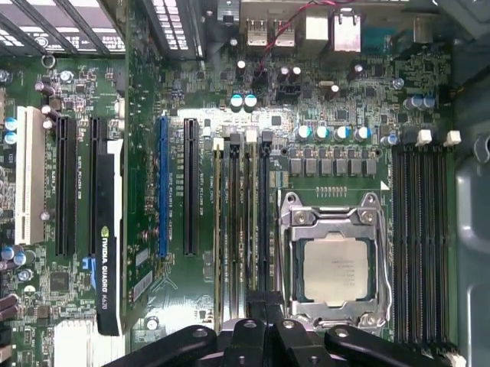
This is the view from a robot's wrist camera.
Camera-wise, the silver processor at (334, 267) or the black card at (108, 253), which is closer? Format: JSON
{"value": "black card"}
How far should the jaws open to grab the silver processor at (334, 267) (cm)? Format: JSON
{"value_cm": 4.4}
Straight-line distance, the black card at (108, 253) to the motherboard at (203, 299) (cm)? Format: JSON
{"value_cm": 9.0}
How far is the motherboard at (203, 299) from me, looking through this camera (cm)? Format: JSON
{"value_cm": 20.3}
